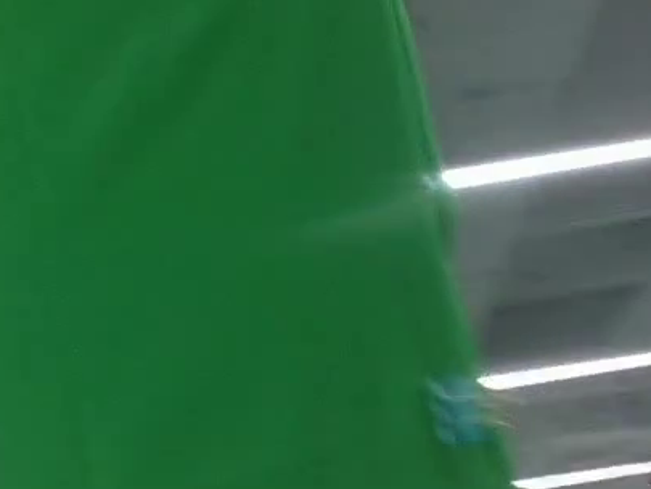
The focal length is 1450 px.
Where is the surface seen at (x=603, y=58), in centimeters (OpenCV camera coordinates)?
(42.6, -28.6, 226.6)

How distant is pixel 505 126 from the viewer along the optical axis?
2408 mm

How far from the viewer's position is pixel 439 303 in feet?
1.200

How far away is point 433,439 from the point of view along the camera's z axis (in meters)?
0.357

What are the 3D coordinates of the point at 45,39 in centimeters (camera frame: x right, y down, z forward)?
(-7.2, -5.3, 37.3)

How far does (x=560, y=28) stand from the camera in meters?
2.139

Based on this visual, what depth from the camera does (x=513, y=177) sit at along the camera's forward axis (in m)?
2.577

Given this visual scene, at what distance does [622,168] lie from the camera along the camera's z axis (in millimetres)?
2634

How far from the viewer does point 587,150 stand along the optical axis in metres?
2.566

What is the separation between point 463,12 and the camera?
2.058 m

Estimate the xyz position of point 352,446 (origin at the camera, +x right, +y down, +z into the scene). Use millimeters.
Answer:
(7, 49, 357)

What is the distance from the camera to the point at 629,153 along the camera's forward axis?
258.2 cm
